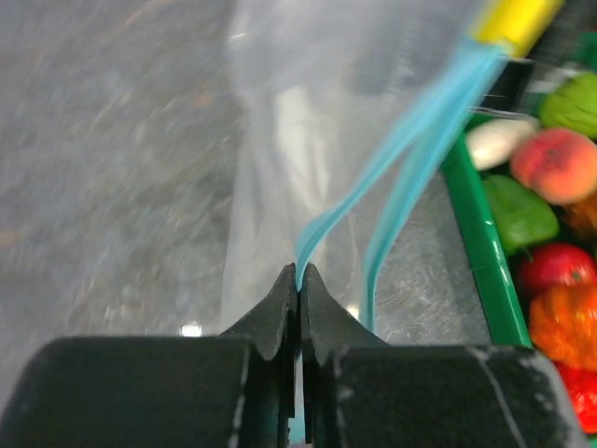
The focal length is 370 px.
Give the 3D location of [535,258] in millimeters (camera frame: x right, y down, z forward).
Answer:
(249, 35, 388)

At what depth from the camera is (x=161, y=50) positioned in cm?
42.4

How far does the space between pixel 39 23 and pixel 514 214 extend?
21.95 inches

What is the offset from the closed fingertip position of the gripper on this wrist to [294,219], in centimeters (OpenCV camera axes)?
(-0.8, -2.5, 24.3)

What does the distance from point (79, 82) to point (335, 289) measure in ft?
1.18

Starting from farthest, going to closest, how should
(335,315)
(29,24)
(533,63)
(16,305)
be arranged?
(29,24)
(16,305)
(533,63)
(335,315)

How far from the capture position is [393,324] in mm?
395

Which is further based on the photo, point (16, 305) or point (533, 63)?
point (16, 305)

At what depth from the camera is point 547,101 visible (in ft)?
1.32

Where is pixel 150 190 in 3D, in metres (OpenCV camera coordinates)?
(-0.161, -0.036, 0.383)

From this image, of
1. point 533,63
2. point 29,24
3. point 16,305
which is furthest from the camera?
point 29,24

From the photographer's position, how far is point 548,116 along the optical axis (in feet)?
1.31

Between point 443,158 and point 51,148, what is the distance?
17.14 inches

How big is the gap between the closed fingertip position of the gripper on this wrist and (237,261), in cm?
24.3

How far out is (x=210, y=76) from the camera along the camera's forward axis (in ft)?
1.40

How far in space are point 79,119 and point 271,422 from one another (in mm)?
430

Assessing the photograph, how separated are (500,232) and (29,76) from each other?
52.7 cm

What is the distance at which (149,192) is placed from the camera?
15.07 inches

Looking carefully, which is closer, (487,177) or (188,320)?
(188,320)

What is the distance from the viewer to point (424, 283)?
41.3cm

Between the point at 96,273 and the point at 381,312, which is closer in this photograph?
the point at 96,273

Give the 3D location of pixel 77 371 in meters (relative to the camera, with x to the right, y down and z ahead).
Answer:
(-0.020, 0.013, 0.032)

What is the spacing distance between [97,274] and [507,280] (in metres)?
0.41

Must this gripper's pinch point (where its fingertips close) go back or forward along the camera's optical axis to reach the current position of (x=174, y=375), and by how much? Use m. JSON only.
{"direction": "back", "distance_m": 0.118}

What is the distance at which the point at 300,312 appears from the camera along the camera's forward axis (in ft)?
0.33

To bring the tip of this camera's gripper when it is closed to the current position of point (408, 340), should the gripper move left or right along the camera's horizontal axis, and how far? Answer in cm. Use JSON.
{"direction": "right", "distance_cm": 11.4}

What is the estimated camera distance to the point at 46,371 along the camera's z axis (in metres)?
0.03
